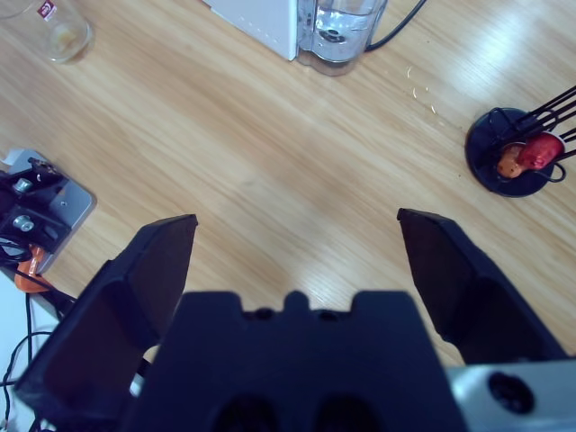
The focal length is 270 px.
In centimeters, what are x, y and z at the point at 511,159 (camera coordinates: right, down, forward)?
(22.8, -7.3, 27.9)

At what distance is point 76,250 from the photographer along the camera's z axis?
12.03 inches

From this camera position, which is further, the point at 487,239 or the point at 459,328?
the point at 487,239

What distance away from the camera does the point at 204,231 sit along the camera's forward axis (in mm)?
310

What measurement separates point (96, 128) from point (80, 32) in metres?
0.135

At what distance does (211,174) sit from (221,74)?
126 mm

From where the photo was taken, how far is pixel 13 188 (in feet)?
0.879

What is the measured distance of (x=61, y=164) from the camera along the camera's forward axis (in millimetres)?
314

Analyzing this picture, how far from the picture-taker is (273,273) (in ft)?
1.008

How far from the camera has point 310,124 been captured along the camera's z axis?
32.3 cm

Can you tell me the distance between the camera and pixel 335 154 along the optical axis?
320 millimetres

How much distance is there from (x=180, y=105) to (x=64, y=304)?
26.8cm

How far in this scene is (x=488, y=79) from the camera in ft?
1.088

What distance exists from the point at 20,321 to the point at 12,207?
0.141m

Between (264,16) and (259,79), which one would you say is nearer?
(264,16)

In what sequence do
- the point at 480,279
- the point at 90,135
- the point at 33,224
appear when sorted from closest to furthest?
the point at 480,279, the point at 33,224, the point at 90,135

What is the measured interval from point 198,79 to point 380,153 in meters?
0.239

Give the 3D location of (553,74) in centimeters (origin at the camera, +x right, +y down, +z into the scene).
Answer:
(33.8, -20.2, 33.4)

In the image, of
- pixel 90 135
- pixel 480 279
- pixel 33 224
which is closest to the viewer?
pixel 480 279

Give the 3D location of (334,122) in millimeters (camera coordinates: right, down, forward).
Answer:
(47, -128, 324)

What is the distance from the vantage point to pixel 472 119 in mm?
327

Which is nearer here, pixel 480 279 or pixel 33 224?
pixel 480 279

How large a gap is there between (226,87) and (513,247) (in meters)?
0.394
